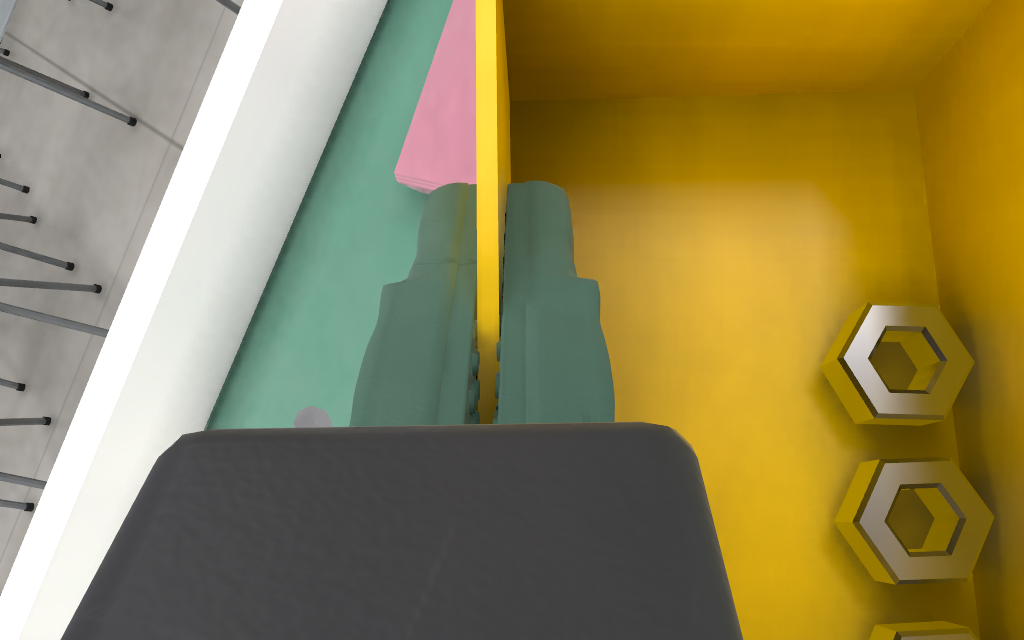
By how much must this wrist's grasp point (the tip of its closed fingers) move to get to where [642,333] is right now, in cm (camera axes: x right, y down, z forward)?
(3.1, 2.1, 2.7)

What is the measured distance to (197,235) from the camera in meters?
0.529

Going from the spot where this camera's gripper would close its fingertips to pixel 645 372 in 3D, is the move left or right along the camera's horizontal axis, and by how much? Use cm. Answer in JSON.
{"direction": "right", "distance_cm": 3.2}

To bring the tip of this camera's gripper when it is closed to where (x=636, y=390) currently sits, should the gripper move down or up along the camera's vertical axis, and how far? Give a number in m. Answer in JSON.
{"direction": "down", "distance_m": 0.034}

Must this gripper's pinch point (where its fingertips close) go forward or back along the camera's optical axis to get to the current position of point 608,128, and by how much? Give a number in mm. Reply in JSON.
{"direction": "forward", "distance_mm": 38}

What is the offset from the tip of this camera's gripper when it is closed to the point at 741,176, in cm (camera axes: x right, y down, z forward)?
(5.5, -1.4, 3.5)

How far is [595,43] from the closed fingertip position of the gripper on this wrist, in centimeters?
4.6

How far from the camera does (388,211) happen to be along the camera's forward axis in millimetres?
507

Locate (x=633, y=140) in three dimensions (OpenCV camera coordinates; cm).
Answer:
(2.8, -4.2, 20.5)

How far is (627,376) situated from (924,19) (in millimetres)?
93

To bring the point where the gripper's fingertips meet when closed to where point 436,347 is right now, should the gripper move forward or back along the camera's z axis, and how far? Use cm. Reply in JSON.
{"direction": "back", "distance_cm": 5.3}

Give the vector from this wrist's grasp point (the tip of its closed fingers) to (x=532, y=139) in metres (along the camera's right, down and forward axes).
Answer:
(0.007, -0.024, 0.038)

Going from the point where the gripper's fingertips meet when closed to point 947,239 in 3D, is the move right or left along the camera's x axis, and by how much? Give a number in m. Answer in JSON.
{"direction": "right", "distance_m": 0.096}

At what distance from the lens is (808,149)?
0.203m

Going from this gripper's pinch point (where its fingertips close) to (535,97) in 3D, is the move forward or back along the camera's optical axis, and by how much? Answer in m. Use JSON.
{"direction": "forward", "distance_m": 0.039}

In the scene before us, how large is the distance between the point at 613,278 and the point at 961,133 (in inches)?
3.06

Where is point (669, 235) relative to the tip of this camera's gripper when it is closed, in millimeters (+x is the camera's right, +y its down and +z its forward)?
(38, -1, 32)

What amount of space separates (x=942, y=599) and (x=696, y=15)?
12.8 cm

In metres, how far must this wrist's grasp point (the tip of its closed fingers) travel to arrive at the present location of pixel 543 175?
0.040

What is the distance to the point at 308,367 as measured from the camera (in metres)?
0.526
